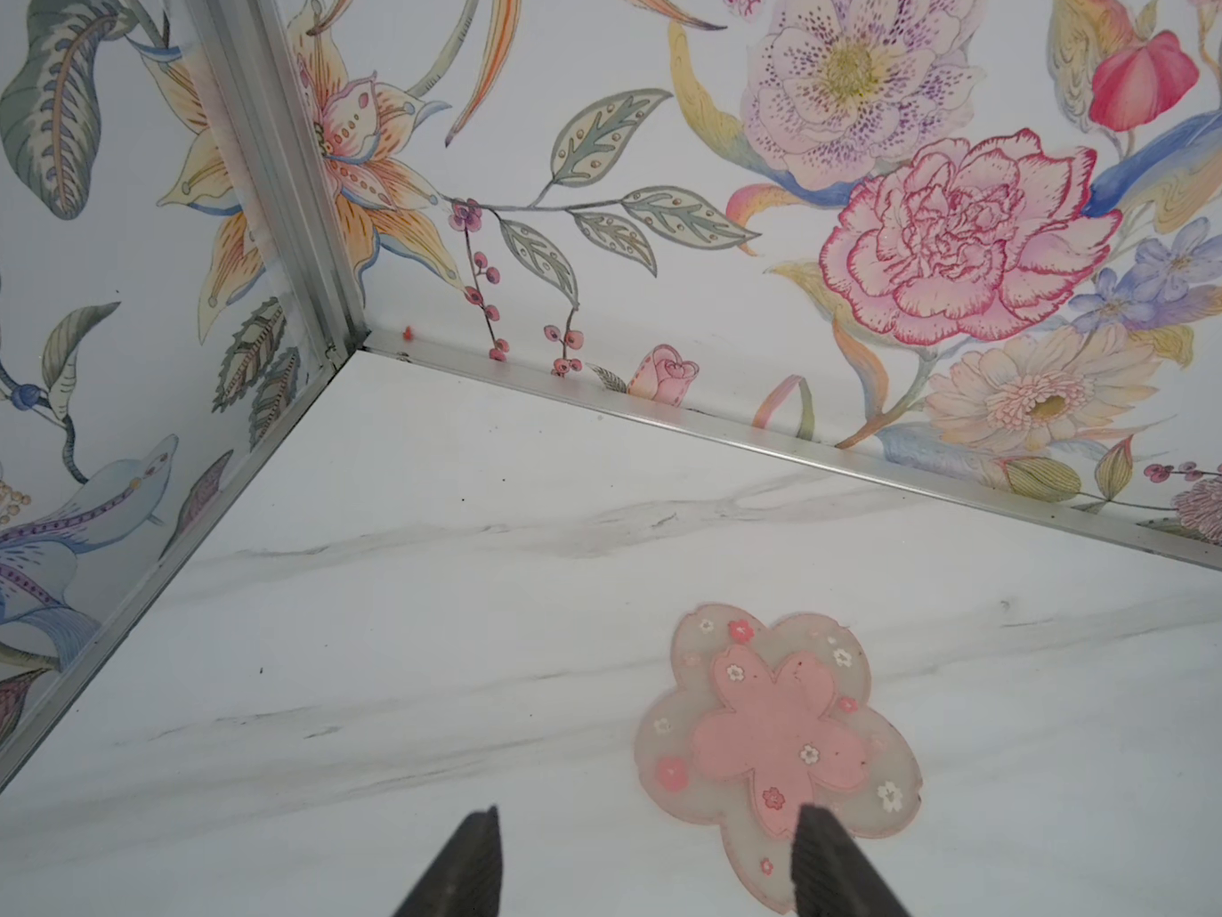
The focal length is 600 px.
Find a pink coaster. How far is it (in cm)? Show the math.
Pixel: (762, 739)
Edge pixels: (670, 812), (868, 669)
Span in the image = √((868 - 670)² + (812 - 669)²) = 244 px
Real span ≈ 14.2 cm
Distance = focal length × real span / span in the image = 600 × 14.2 / 244 = 34.9 cm
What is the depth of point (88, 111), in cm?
29.9
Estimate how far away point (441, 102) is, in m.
0.38
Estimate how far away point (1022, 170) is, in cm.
33.3
